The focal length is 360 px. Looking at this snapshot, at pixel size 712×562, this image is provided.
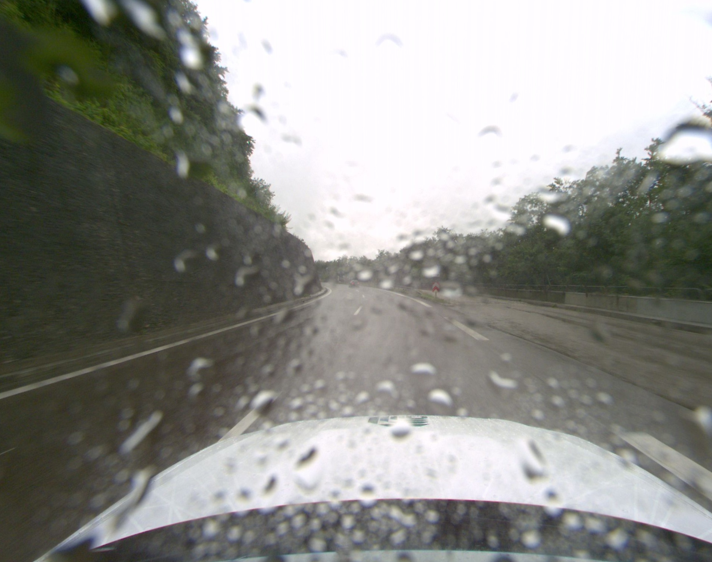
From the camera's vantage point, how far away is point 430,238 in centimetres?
2624

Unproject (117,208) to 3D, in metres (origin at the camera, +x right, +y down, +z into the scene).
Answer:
(-6.81, -2.08, 11.35)

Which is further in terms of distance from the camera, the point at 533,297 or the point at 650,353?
the point at 533,297

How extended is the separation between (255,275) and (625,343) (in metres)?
17.7

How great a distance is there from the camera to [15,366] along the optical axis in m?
7.33

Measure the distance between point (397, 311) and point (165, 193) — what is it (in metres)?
16.8

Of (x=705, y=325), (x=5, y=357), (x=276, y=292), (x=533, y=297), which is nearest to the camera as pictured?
(x=5, y=357)

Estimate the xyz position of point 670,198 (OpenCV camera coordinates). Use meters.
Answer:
(24.24, -6.27, 25.47)

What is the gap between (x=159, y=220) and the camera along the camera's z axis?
13.3 metres

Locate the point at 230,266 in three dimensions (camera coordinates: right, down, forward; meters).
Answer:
(-5.88, -0.69, 18.11)

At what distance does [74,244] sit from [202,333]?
382cm

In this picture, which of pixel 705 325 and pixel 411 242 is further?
pixel 411 242

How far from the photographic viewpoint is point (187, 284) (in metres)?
13.9

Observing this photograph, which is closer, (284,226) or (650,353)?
(650,353)

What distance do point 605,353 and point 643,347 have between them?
149 centimetres

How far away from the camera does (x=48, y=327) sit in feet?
27.2

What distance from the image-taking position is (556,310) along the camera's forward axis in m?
18.0

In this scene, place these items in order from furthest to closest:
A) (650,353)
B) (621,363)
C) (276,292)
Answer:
(276,292)
(650,353)
(621,363)

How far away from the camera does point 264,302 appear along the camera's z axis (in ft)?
69.8

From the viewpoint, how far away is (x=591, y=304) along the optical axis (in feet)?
58.3

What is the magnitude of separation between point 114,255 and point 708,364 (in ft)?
45.2

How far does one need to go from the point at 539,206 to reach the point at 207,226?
52396mm

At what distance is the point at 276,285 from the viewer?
81.5 ft
